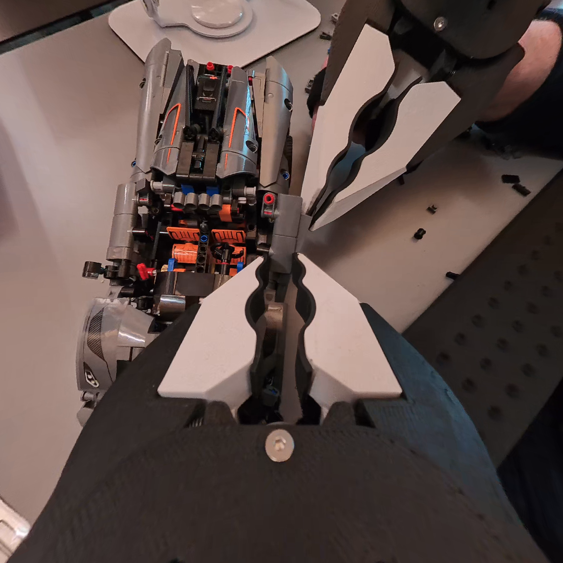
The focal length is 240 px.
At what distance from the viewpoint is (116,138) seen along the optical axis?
0.24m

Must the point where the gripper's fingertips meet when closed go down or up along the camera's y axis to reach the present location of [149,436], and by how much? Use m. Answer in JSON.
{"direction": "down", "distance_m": 0.051}

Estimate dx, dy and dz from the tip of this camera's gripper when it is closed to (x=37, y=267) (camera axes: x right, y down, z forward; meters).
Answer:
(-0.205, 0.004, 0.047)

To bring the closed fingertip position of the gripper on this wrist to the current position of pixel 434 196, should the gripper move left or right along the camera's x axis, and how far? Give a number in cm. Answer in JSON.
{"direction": "right", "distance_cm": 15.5}

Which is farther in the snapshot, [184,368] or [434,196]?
[434,196]

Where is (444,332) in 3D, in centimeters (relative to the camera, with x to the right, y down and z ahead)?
(12.4, 3.9, 18.1)

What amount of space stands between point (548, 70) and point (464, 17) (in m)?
0.16

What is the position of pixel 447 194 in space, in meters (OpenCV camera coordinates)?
(0.169, -0.089, 0.241)

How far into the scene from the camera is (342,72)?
0.12 meters

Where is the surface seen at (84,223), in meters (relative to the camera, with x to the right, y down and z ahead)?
(-0.177, -0.052, 0.212)

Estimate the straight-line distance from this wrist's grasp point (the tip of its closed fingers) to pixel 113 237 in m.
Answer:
0.11

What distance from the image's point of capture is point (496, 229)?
23.2 centimetres

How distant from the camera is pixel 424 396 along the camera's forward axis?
62 mm

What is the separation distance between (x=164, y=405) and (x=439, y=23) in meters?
0.20

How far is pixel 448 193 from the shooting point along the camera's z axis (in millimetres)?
241

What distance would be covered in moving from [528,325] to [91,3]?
58.4 centimetres

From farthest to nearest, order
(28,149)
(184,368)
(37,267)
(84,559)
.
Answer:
(28,149) → (37,267) → (184,368) → (84,559)

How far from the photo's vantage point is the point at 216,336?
3.14 inches

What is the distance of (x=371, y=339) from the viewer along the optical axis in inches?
3.09

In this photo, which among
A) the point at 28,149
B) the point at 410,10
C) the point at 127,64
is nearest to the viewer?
the point at 410,10

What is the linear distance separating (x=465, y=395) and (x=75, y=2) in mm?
590

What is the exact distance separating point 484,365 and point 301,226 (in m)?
0.17

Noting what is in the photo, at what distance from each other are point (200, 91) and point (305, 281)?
0.17 m

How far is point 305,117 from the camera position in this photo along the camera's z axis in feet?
0.85

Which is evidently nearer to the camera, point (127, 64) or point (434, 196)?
point (434, 196)

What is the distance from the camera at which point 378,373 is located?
0.222 feet

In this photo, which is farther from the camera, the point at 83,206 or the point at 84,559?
the point at 83,206
